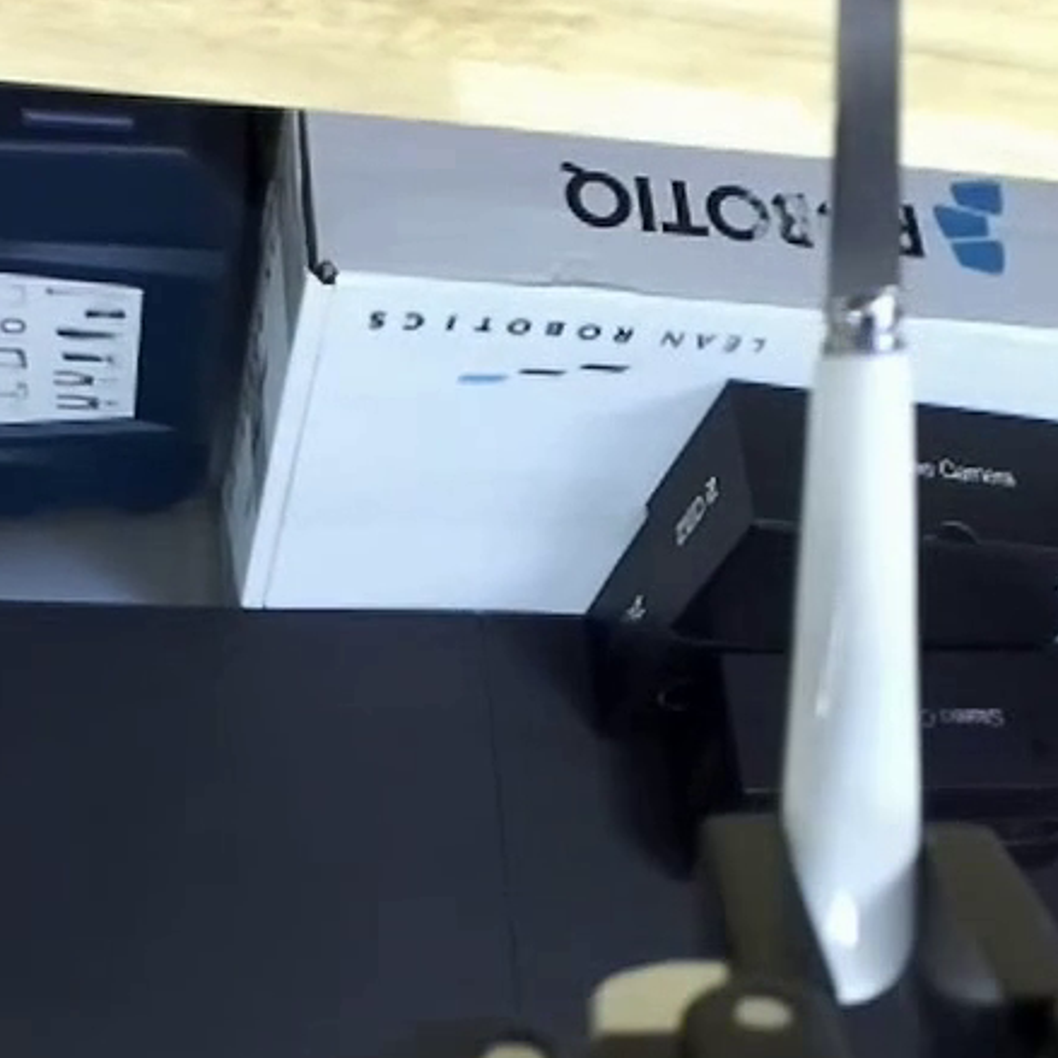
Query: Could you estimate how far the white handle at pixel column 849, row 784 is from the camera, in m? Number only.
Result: 0.159
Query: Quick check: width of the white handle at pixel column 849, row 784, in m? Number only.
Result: 0.011
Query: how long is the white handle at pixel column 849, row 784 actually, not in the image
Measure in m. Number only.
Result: 0.059
